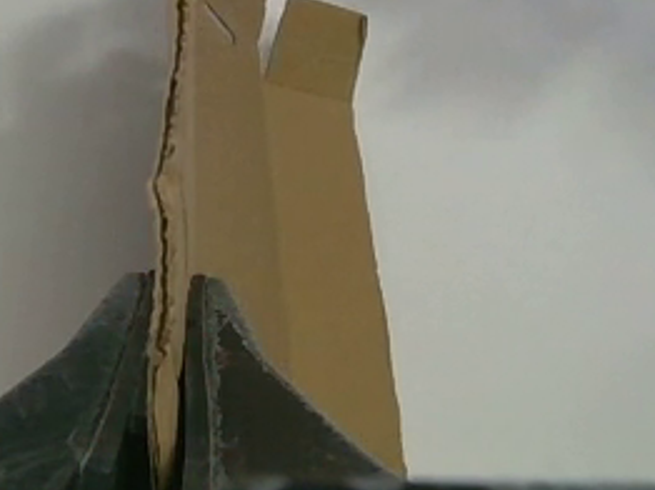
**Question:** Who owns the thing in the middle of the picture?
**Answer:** Can't tell from the photo.

**Question:** ok so the surface at (231, 241) and the surface at (258, 451), which one is further away from the camera in this shot
**Answer:** The surface at (231, 241).

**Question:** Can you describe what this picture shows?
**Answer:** Two dark gripper fingers are closed around the edge of a folded piece of brown cardboard, against a plain pale grey background.

**Question:** How much distance separates the camera from the surface at (643, 423) (centimeters)?
**Answer:** Approx. 46.5 centimetres.

**Question:** At what distance from the camera does the paper box near (311, 248) appear (centimeters)?
**Answer:** Approx. 38.5 centimetres.

**Question:** Give me the depth of the surface at (496, 451). Use centimeters.
**Answer:** Approx. 40.6 centimetres.

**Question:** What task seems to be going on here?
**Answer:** Gripping a piece of cardboard, perhaps to move it.

